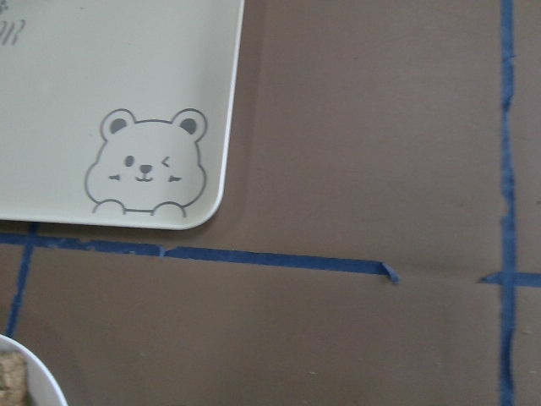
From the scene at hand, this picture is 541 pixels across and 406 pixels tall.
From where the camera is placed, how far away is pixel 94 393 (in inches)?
12.37

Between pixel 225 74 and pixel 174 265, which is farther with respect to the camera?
pixel 225 74

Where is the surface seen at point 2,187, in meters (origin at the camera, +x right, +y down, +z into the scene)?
(-0.255, -0.014, 0.368)

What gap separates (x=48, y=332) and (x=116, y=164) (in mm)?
155

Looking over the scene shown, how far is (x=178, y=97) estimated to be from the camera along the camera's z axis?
1.180ft

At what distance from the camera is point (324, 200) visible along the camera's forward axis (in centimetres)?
32.0

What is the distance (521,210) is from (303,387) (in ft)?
0.696

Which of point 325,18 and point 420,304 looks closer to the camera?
point 420,304

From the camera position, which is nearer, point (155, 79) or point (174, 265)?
point (174, 265)

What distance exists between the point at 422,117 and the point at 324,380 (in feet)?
0.726

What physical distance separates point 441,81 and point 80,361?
1.242 feet

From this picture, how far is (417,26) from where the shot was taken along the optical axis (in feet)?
1.114

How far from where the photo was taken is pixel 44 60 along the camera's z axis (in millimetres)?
394

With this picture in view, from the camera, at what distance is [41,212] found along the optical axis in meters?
0.355

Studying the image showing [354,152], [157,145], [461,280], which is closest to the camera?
[461,280]

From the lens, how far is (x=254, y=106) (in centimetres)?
34.7

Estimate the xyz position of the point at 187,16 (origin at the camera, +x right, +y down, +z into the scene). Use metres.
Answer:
(-0.082, -0.179, 0.378)

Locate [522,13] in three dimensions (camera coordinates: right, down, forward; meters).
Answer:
(0.212, -0.158, 0.327)

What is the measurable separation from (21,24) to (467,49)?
0.440 m

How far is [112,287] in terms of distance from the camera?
332 mm

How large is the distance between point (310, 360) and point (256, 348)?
0.042 meters

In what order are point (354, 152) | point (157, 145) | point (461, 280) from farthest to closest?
point (157, 145) → point (354, 152) → point (461, 280)

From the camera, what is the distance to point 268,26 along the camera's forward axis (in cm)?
36.2
